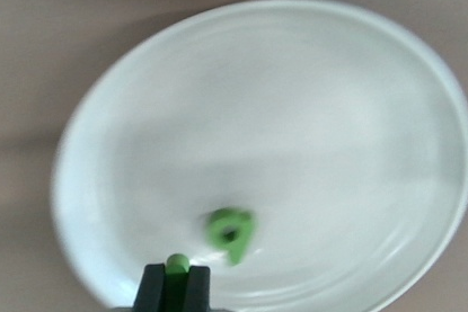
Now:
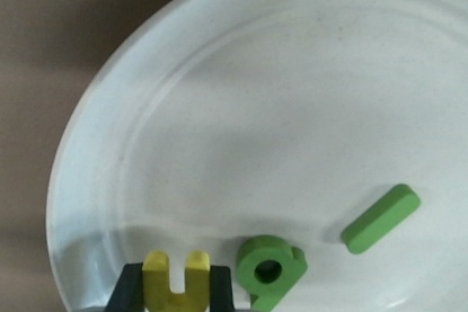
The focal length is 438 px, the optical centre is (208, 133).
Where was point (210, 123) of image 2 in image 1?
[156, 145]
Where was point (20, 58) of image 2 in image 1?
[16, 137]
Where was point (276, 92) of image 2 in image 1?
[194, 113]
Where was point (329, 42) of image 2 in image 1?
[218, 70]
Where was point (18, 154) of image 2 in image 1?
[36, 200]
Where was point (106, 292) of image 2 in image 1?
[124, 275]
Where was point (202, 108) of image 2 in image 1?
[147, 137]
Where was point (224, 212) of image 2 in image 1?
[188, 200]
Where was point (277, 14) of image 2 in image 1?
[174, 64]
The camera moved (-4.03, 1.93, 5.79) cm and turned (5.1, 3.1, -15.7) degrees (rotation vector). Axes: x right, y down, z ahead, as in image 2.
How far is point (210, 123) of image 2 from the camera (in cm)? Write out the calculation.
In image 1: (156, 145)
Lens distortion: small
With the camera's turn undone = (156, 145) rotated by (-5.1, -3.1, 15.7) degrees = (125, 166)
Disparity in x = 125 − 210 = -85 px
Pixels from centre = 125 − 208 = -83 px
Depth = (focal length × move right − pixels from centre × move ahead) ÷ disparity = (438 × (-4.03) − (-83) × 5.79) ÷ (-85) = (-1765.14 − (-480.57)) ÷ (-85) = -1284.57 ÷ (-85) = 15.1 cm
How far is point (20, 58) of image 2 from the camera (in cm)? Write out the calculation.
In image 1: (16, 137)
Lens distortion: small
With the camera's turn undone = (16, 137) rotated by (-5.1, -3.1, 15.7) degrees = (-12, 119)
Disparity in y = 119 − 58 = 61 px
Pixels from centre = 119 − 133 = -14 px
Depth = (focal length × move down − pixels from centre × move ahead) ÷ disparity = (438 × 1.93 − (-14) × 5.79) ÷ 61 = (845.34 − (-81.06)) ÷ 61 = 926.4 ÷ 61 = 15.2 cm
